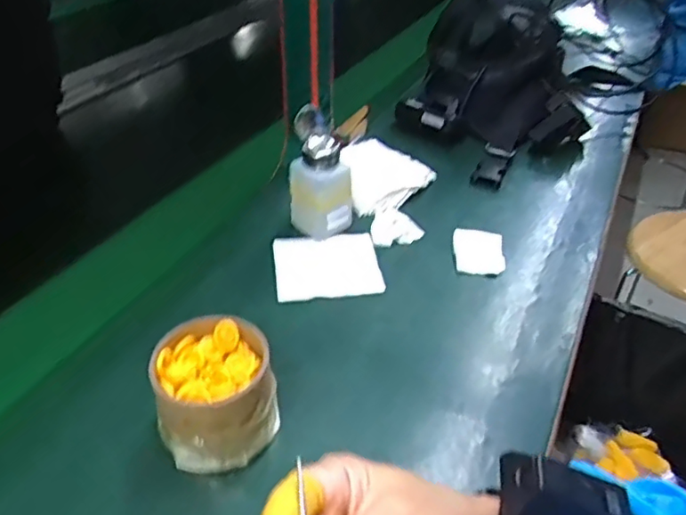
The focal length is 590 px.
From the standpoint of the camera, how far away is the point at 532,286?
579 millimetres

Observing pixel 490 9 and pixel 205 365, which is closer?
pixel 205 365

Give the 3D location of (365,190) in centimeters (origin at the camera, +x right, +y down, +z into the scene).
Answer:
(2.7, -8.1, 71.8)

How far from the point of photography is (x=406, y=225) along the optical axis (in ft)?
2.101

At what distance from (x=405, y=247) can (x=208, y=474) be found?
313 mm

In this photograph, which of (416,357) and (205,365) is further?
(416,357)

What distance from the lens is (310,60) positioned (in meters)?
0.617

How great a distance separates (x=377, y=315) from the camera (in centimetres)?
54.1

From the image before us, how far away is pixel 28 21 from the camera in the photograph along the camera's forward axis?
0.716 m

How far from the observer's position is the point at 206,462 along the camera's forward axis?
412 mm

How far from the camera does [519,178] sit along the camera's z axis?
2.401ft

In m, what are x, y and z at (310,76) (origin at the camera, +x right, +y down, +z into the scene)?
(-0.035, -0.192, 0.630)

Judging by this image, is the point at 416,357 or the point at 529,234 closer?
the point at 416,357

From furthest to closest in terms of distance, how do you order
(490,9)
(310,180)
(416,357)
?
(490,9)
(310,180)
(416,357)

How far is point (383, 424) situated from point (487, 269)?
212mm

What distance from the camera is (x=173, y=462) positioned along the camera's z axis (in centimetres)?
42.2

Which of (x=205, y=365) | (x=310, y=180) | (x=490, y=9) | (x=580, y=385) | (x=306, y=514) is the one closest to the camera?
(x=306, y=514)

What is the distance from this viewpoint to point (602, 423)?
0.826 metres

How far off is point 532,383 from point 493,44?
49.9 centimetres

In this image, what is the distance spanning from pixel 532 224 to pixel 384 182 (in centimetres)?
18.2

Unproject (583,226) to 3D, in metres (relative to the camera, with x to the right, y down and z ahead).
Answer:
(0.266, -0.034, 0.653)

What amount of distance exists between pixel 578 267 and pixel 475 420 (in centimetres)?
23.3

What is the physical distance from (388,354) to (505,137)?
0.422 metres
